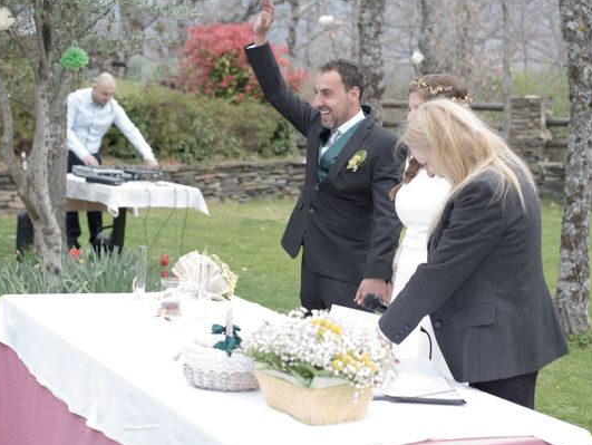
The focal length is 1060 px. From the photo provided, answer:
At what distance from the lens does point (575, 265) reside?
7364mm

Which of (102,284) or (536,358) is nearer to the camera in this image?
(536,358)

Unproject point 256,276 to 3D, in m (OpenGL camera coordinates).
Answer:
(-0.37, -0.50, -9.98)

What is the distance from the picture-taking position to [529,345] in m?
3.25

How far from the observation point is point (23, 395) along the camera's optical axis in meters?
4.15

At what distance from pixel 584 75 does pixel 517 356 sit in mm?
4415

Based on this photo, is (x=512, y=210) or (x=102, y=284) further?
(x=102, y=284)

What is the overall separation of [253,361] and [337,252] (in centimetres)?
217

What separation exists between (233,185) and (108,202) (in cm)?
751

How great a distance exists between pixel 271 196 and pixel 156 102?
7.80ft

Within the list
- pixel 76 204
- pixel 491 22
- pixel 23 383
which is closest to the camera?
pixel 23 383

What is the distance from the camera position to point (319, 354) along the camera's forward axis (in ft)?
8.94

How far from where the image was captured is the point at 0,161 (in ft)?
47.7

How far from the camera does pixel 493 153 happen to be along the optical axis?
3.24 meters

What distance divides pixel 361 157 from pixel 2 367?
1.84 meters

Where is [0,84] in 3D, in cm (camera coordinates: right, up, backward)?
(-186, 87, -667)

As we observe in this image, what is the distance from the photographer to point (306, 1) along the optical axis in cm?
3420

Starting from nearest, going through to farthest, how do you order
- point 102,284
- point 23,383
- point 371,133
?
point 23,383
point 371,133
point 102,284

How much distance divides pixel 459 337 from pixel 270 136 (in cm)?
1446

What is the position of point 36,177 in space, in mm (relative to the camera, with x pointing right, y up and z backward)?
(-1647, 283, -6720)

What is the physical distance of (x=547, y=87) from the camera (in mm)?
21942

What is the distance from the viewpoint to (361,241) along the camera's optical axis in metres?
5.10

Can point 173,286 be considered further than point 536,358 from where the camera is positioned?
Yes
